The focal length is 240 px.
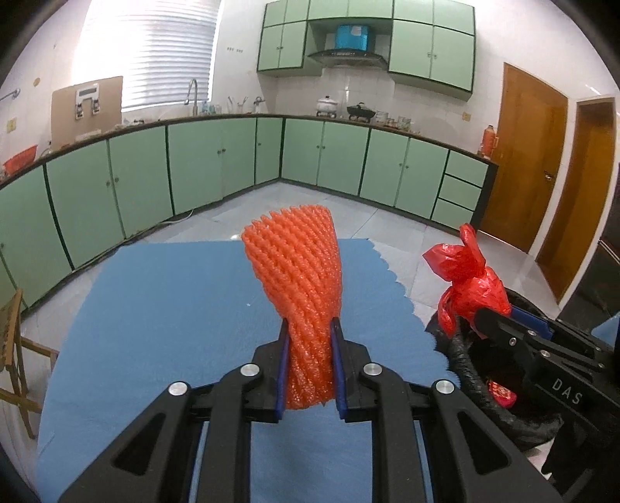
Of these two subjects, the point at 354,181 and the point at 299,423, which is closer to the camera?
the point at 299,423

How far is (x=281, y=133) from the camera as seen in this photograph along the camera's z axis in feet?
7.26

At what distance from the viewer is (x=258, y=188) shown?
230.1 cm

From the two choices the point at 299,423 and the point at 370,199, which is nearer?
the point at 299,423

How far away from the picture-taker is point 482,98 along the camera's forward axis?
57.33 inches

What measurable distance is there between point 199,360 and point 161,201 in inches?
60.64

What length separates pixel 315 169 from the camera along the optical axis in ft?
7.43

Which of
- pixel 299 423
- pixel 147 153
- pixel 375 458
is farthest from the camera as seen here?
pixel 147 153

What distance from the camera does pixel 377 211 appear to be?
2071 mm

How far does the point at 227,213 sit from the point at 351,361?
1.84m

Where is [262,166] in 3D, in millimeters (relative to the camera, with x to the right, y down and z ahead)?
(-462, -959, 2182)

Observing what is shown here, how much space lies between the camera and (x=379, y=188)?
2050mm

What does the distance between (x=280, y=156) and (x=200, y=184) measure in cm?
105.7

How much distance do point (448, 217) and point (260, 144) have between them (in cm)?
184.3

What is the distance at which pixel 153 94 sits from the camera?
1.25 metres

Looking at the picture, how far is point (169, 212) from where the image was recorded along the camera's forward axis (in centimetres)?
147.2

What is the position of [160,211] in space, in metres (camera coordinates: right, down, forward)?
(-1.038, -0.360, 1.398)

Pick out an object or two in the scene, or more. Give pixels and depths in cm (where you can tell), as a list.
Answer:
- black-lined trash bin [476,390]
- wooden chair [16,348]
- orange foam net sleeve [300,278]
- blue mat [162,310]: 29.2 cm
- red bag [471,282]: 15.8 cm
